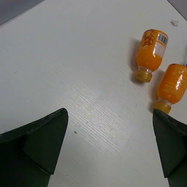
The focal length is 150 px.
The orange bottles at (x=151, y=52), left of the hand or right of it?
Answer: Right, that's it.
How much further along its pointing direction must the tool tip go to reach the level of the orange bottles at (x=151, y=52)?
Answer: Something like 21.2 cm.
